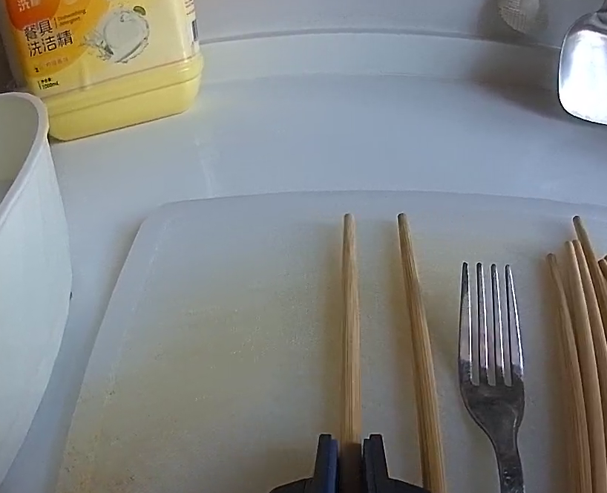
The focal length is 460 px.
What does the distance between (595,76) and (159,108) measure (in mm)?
335

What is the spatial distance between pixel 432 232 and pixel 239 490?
134mm

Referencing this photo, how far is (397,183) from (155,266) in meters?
0.132

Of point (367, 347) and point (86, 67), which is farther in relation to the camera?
point (86, 67)

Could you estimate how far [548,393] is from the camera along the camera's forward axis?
0.129 metres

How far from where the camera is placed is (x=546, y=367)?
0.450ft

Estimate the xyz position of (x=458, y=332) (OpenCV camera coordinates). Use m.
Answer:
(0.054, 0.029, 0.152)

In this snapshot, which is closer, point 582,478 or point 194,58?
point 582,478

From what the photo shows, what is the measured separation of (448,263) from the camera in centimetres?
18.0

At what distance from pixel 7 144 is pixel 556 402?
0.302m

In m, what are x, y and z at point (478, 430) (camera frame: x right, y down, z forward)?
(0.054, 0.055, 0.123)

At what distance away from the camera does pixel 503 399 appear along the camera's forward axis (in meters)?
0.129

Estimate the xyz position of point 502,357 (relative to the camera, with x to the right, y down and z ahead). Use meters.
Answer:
(0.067, 0.036, 0.139)

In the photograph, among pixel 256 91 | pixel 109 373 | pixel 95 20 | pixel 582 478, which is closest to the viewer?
pixel 582 478

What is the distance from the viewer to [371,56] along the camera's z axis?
36.9 cm

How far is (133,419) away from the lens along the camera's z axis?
13.7 centimetres

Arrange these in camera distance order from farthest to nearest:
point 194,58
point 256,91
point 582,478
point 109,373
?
1. point 256,91
2. point 194,58
3. point 109,373
4. point 582,478

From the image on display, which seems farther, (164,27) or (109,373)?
(164,27)

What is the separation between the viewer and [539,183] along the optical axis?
243mm

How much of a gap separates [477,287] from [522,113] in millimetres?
231

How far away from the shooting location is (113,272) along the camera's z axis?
203 millimetres

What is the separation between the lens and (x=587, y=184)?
244 mm

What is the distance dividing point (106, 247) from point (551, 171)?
261 mm
